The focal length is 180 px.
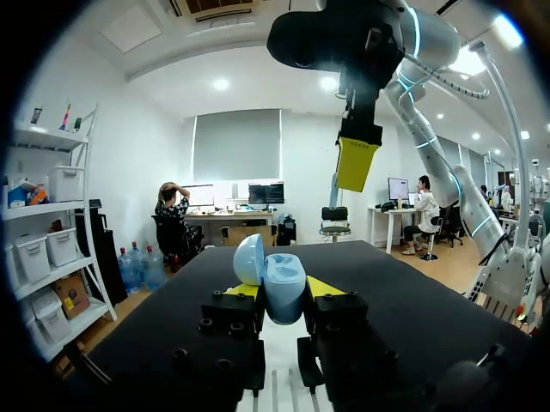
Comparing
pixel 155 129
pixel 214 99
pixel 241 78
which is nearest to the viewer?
pixel 241 78

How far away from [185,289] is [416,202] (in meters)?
2.687

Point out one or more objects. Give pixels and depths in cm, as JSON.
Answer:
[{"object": "open earbud case", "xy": [277, 286], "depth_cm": 9.7}]

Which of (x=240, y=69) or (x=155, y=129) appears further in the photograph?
(x=155, y=129)

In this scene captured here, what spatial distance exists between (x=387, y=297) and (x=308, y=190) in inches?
103.96

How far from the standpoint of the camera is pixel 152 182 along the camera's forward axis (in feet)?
6.768

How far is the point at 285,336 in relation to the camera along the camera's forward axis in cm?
21.6

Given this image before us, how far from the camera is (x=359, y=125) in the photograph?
95 mm

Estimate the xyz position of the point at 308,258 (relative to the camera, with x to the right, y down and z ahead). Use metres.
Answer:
(0.082, 0.160, 0.570)

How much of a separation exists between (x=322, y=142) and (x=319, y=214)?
3.962 feet

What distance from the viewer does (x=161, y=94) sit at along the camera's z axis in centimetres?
172.3

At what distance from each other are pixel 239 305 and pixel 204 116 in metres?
3.472

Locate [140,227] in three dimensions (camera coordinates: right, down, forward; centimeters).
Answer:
(-184.4, 23.6, 179.2)

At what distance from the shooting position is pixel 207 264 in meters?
0.513

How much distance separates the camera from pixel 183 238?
1.816 metres

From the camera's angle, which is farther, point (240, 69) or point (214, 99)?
point (214, 99)

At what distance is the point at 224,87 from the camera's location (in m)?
1.989

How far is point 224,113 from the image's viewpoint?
9.048 feet
